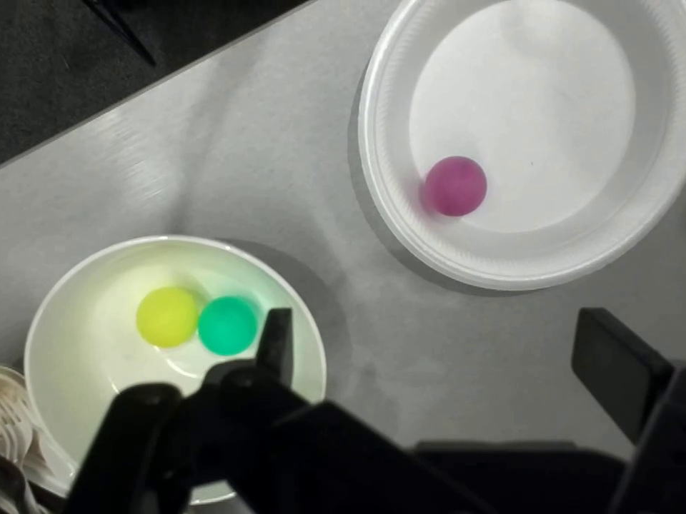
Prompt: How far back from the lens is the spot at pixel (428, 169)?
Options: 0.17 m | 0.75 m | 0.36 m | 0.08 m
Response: 0.36 m

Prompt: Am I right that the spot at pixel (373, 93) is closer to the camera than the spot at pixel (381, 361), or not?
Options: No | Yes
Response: Yes

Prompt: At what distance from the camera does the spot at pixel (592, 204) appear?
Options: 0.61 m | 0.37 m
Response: 0.37 m

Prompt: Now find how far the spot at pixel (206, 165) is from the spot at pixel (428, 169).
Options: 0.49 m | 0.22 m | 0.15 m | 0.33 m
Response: 0.15 m

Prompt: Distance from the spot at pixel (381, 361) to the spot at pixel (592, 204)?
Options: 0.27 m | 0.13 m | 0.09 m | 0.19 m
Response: 0.19 m

